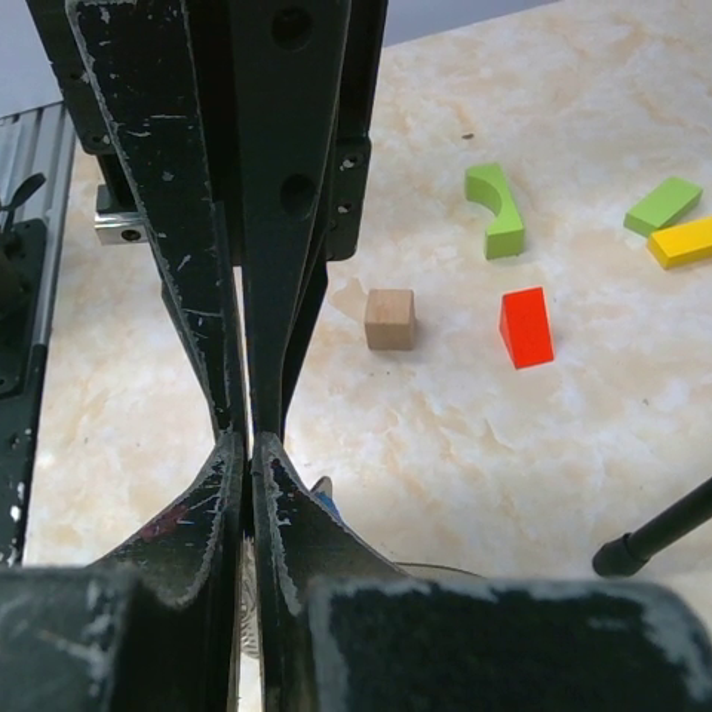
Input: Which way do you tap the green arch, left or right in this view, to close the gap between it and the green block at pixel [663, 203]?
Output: right
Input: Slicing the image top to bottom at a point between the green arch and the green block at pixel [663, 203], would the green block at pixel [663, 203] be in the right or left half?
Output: right
